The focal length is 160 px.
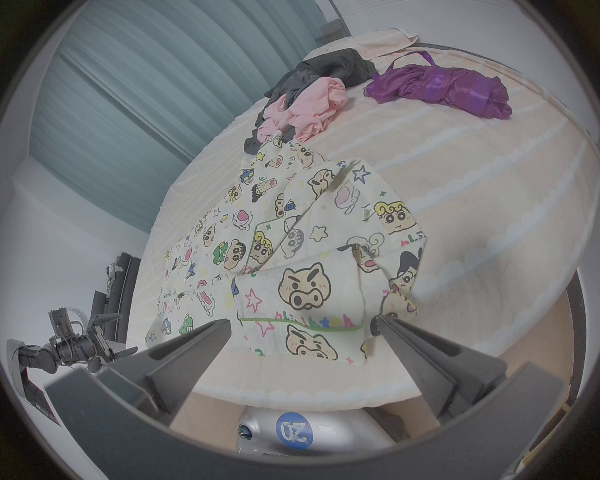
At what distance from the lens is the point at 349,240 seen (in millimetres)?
179

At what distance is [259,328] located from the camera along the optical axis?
169 mm

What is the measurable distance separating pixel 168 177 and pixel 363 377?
214.7cm

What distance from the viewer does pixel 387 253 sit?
0.138 m

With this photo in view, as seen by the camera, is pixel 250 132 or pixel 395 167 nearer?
pixel 395 167

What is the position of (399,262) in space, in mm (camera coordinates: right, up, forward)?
(89, -21, 129)

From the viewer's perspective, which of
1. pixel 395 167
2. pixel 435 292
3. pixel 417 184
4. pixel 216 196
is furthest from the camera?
pixel 216 196

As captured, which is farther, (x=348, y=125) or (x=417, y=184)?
(x=348, y=125)

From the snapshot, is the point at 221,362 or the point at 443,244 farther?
the point at 221,362

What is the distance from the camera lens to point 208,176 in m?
0.583

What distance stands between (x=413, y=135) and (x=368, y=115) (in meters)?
0.119

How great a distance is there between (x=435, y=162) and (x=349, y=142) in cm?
14.6

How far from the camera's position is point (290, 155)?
287 millimetres

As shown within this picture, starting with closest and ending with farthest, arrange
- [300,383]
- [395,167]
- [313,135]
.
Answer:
[300,383]
[395,167]
[313,135]

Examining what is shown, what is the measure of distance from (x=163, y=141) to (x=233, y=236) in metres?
1.723

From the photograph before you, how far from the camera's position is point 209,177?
57.9 centimetres

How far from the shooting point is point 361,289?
0.415ft

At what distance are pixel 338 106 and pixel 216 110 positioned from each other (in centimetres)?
141.0

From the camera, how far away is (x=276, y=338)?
6.23 inches

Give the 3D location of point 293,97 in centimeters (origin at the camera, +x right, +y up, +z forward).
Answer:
(-1.3, 33.1, 30.3)

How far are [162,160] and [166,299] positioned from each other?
171.1cm

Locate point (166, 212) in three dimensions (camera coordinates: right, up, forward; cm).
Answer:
(-85.7, 17.7, 84.6)

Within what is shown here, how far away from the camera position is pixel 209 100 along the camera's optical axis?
1.001m
